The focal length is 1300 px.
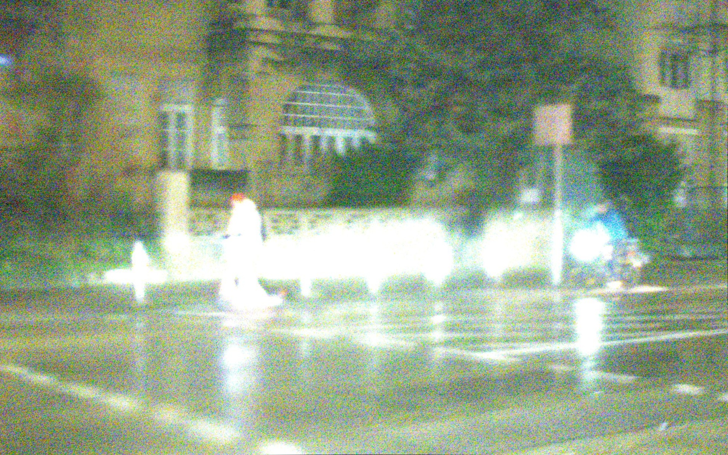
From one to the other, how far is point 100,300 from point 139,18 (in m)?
11.2

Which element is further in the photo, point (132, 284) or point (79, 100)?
point (79, 100)

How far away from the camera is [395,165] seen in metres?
30.3

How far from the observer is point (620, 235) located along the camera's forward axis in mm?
24288

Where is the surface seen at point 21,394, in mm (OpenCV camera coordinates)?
(-2660, 1329, 10156)

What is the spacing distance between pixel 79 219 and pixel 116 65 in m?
7.13

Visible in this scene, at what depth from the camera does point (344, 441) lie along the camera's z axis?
8022mm

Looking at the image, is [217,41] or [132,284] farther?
[217,41]

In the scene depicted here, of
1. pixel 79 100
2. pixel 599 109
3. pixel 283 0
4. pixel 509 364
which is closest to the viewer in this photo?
pixel 509 364

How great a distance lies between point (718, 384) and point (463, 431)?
3334 mm

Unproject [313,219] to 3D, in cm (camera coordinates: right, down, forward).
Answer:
(-95, -6, 2520)

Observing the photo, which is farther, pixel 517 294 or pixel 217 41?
pixel 217 41

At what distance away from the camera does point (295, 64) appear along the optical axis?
29866 millimetres

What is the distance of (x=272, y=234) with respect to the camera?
20180 millimetres

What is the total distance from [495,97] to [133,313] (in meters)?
11.4

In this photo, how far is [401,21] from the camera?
32.1 metres

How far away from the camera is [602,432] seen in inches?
339

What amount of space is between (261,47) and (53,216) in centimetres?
747

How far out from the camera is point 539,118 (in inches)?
1095

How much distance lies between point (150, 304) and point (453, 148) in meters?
11.1

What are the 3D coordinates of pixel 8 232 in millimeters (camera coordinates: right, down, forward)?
(-6044, 158, 22233)

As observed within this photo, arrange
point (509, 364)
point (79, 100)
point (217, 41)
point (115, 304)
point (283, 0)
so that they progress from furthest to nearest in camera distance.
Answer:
1. point (283, 0)
2. point (217, 41)
3. point (79, 100)
4. point (115, 304)
5. point (509, 364)

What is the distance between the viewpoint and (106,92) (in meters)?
25.8
